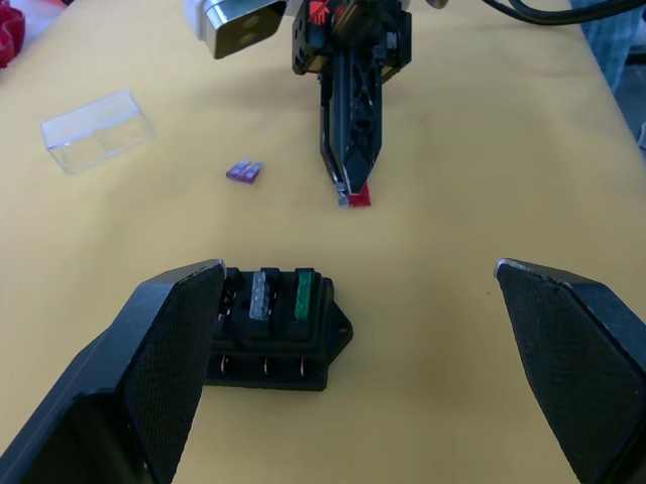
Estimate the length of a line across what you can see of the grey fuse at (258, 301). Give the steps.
Physical span ~ 2.1 cm
Endpoints: (258, 321), (260, 271)
Span in pixels = sqrt((260 - 258)**2 + (321 - 271)**2) = 50 px
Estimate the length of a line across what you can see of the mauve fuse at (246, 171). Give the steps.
Physical span ~ 2.0 cm
Endpoints: (228, 170), (258, 173)
Span in pixels = sqrt((258 - 228)**2 + (173 - 170)**2) = 30 px
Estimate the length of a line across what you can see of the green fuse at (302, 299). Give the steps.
Physical span ~ 2.1 cm
Endpoints: (301, 321), (305, 271)
Span in pixels = sqrt((305 - 301)**2 + (321 - 271)**2) = 50 px
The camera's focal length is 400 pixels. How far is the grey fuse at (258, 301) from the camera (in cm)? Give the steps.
Depth = focal length * physical span / span in pixels = 400 * 2.1 / 50 = 16.8 cm
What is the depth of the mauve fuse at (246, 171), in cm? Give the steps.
Depth = focal length * physical span / span in pixels = 400 * 2.0 / 30 = 26.7 cm
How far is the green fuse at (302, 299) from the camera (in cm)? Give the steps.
Depth = focal length * physical span / span in pixels = 400 * 2.1 / 50 = 16.8 cm
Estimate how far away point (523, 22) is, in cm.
32.1
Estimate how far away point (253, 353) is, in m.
0.158
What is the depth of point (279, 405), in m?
0.165
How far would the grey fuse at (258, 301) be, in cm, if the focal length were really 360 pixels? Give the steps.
Depth = focal length * physical span / span in pixels = 360 * 2.1 / 50 = 15.1 cm
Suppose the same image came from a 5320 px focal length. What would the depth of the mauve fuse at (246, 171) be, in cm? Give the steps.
Depth = focal length * physical span / span in pixels = 5320 * 2.0 / 30 = 354.7 cm
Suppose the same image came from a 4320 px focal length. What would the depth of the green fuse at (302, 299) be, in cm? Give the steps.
Depth = focal length * physical span / span in pixels = 4320 * 2.1 / 50 = 181.4 cm
